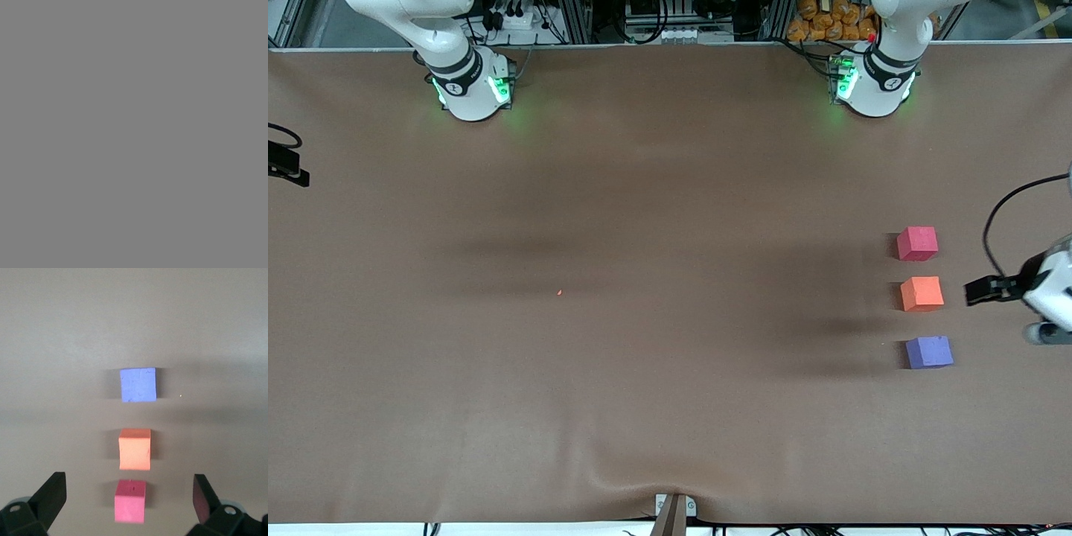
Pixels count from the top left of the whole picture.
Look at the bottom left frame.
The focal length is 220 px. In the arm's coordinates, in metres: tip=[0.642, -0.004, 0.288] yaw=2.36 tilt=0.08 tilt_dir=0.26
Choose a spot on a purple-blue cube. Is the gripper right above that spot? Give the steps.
Purple-blue cube: at (138, 384)
Going straight down, the gripper lands at: (144, 412)
Error right in the picture ~ -0.008 m
Error up in the picture ~ 0.060 m
Picture right, in the arm's axes = (cos(yaw), sin(yaw)) = (cos(2.36), sin(2.36)) = (-0.710, 0.704)
Picture up, in the arm's axes = (-sin(yaw), cos(yaw)) = (-0.704, -0.710)
Move = error right * picture right + error up * picture up = -0.008 * (-0.710, 0.704) + 0.060 * (-0.704, -0.710) = (-0.037, -0.048) m
Goal = tip + move = (0.642, -0.004) + (-0.037, -0.048) = (0.605, -0.052) m
Distance to move = sqrt((-0.037)**2 + (-0.048)**2) = 0.061 m
Lined up (within 0.02 m)? 0.061 >= 0.02, so no
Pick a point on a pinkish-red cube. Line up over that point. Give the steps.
Pinkish-red cube: at (130, 501)
Going straight down, the gripper lands at: (144, 412)
Error right in the picture ~ -0.029 m
Error up in the picture ~ -0.171 m
Picture right, in the arm's axes = (cos(yaw), sin(yaw)) = (cos(2.36), sin(2.36)) = (-0.710, 0.704)
Picture up, in the arm's axes = (-sin(yaw), cos(yaw)) = (-0.704, -0.710)
Move = error right * picture right + error up * picture up = -0.029 * (-0.710, 0.704) + (-0.171) * (-0.704, -0.710) = (0.141, 0.101) m
Goal = tip + move = (0.642, -0.004) + (0.141, 0.101) = (0.783, 0.097) m
Distance to move = sqrt(0.141**2 + 0.101**2) = 0.173 m
Lined up to begin with (within 0.02 m)? 0.173 >= 0.02, so no
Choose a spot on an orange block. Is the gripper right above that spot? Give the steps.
Orange block: at (135, 449)
Going straight down, the gripper lands at: (144, 412)
Error right in the picture ~ -0.016 m
Error up in the picture ~ -0.060 m
Picture right, in the arm's axes = (cos(yaw), sin(yaw)) = (cos(2.36), sin(2.36)) = (-0.710, 0.704)
Picture up, in the arm's axes = (-sin(yaw), cos(yaw)) = (-0.704, -0.710)
Move = error right * picture right + error up * picture up = -0.016 * (-0.710, 0.704) + (-0.060) * (-0.704, -0.710) = (0.054, 0.031) m
Goal = tip + move = (0.642, -0.004) + (0.054, 0.031) = (0.696, 0.027) m
Distance to move = sqrt(0.054**2 + 0.031**2) = 0.062 m
Lined up (within 0.02 m)? 0.062 >= 0.02, so no
